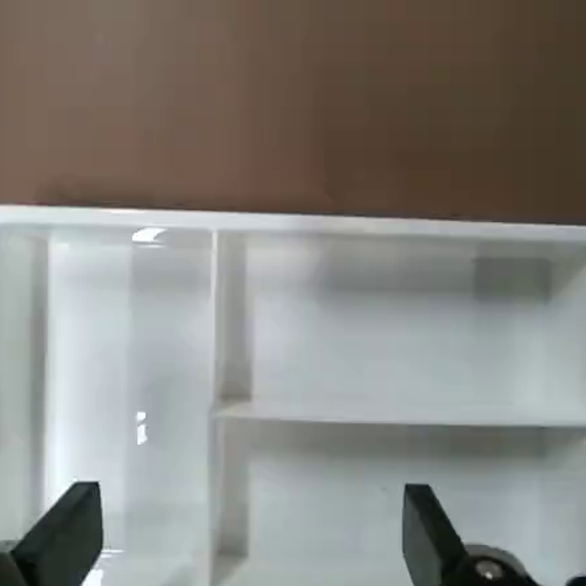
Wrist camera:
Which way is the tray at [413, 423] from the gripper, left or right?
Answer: The answer is right.
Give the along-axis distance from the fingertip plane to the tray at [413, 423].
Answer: About 5.6 centimetres along the axis.
